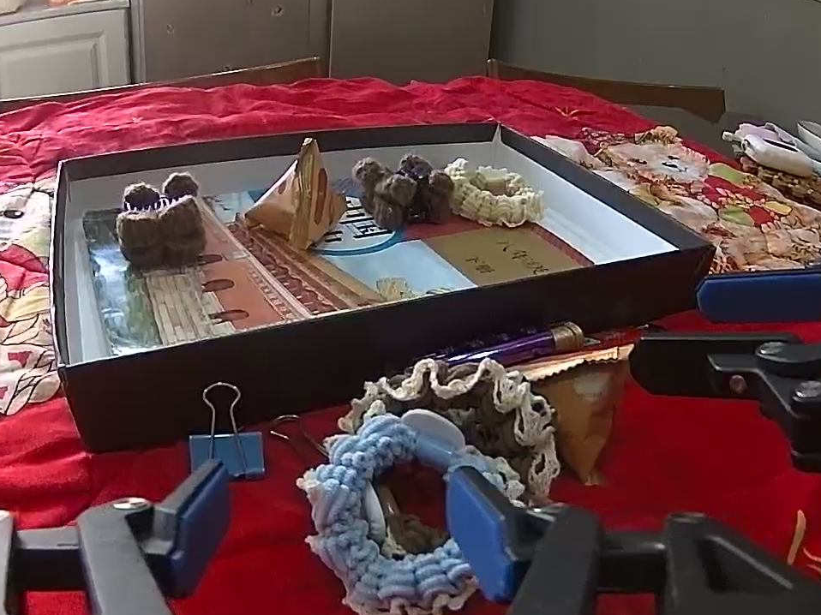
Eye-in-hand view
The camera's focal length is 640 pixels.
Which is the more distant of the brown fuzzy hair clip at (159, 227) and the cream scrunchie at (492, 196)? The cream scrunchie
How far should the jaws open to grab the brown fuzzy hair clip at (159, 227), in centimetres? About 4.3 centimetres
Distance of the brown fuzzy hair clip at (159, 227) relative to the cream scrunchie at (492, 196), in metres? About 0.197 metres
